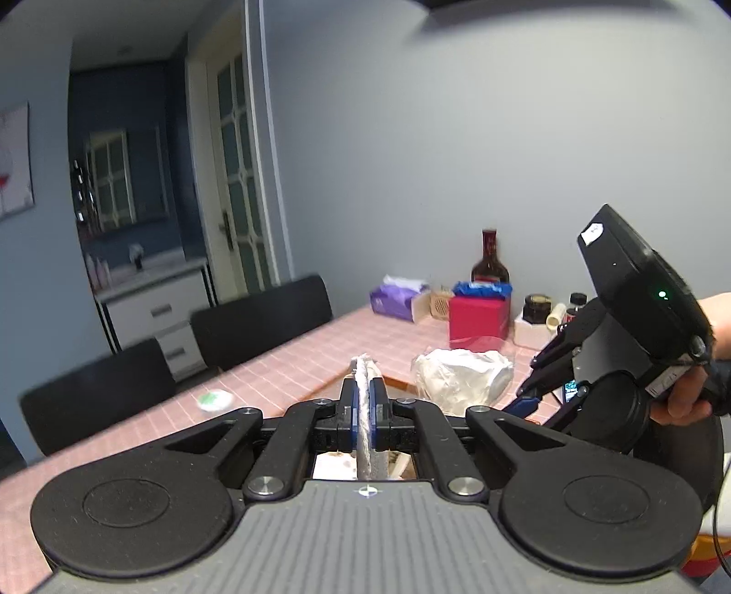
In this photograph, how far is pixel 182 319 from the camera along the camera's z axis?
183.6 centimetres

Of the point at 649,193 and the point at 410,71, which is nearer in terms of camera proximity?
the point at 649,193

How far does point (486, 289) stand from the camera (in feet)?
2.206

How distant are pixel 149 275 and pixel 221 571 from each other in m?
2.169

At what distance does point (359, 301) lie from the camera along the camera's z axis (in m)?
1.154

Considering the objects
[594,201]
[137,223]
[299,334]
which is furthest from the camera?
[137,223]

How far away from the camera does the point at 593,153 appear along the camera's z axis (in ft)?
1.717

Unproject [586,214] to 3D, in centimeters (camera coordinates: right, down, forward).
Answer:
(44.8, -18.3, 58.3)

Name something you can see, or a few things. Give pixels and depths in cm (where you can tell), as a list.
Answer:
- cream cloth pouch (366, 425)
- dark bottle (490, 258): 73.7 cm

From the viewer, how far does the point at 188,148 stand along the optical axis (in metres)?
1.714

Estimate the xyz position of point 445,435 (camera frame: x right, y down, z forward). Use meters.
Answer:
(0.019, 0.032, 0.078)

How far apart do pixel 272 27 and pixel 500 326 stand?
51.91 inches

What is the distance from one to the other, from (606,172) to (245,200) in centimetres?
159.7

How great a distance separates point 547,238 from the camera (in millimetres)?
661

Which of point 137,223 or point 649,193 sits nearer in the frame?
point 649,193

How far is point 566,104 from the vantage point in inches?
20.39

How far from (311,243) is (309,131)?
40.6cm

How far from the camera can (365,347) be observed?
2.549 ft
